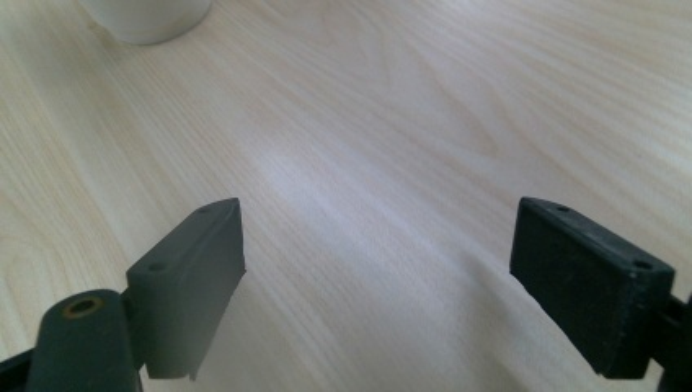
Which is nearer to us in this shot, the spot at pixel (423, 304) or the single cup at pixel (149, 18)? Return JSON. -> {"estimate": "spot at pixel (423, 304)"}
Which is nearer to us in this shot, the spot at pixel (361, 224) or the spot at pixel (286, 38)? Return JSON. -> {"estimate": "spot at pixel (361, 224)"}
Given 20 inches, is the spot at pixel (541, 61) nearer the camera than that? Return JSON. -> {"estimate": true}
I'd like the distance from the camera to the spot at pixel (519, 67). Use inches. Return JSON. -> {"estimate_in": 6.3}
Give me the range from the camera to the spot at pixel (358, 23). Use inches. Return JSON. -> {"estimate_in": 7.1}
